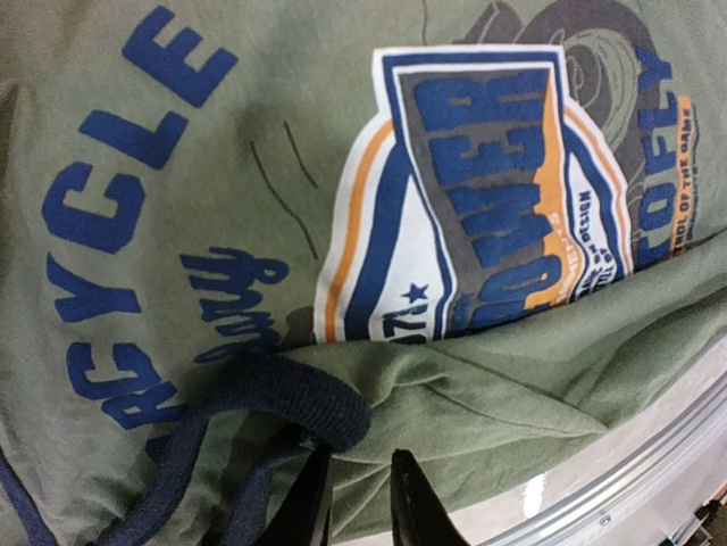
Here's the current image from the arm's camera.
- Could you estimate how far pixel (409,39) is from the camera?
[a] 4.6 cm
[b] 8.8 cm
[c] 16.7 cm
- b
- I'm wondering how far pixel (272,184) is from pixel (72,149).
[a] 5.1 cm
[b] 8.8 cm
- a
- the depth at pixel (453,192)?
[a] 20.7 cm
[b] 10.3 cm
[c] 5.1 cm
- b
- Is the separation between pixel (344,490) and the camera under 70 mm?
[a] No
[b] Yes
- a
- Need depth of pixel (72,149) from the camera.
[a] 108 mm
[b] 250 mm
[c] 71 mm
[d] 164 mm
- c
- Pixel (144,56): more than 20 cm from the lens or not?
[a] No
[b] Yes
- a
